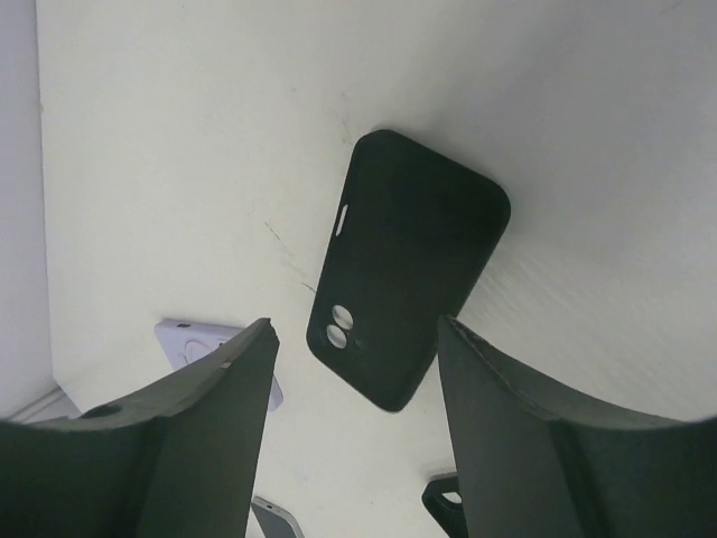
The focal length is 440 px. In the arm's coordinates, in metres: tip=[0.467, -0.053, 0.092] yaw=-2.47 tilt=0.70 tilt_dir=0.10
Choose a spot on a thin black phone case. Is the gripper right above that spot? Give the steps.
Thin black phone case: pixel (421, 221)
Where the gripper would land: (443, 252)
Error right in the image ≈ -0.011 m
Error up in the image ≈ 0.013 m
Image right, in the arm's axes = (cos(yaw), sin(yaw)) = (cos(-2.47), sin(-2.47)) = (-0.783, -0.622)
Image up, in the arm's axes = (-sin(yaw), cos(yaw)) = (0.622, -0.783)
Move = error right × image right + error up × image up = -0.011 × (-0.783, -0.622) + 0.013 × (0.622, -0.783) = (0.017, -0.003) m
Target = tip + move = (0.467, -0.053) + (0.017, -0.003) = (0.484, -0.056) m
Distance to move = √(0.017² + (-0.003)²) = 0.017 m
Lined up (within 0.02 m)? 0.017 < 0.02, so yes
